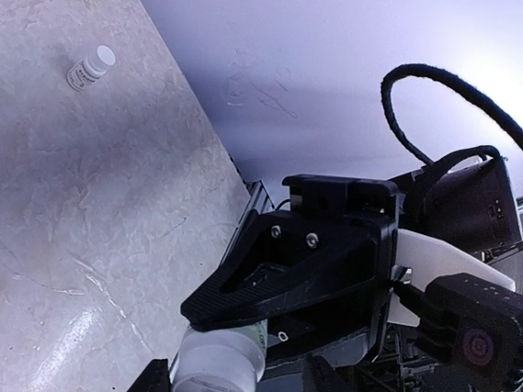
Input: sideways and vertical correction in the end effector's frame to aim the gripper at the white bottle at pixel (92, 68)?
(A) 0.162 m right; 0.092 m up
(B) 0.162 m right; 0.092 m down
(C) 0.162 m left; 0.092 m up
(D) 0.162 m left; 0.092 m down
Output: (C)
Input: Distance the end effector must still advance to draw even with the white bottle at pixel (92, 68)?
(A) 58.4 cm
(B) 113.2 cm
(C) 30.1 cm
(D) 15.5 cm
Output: (C)
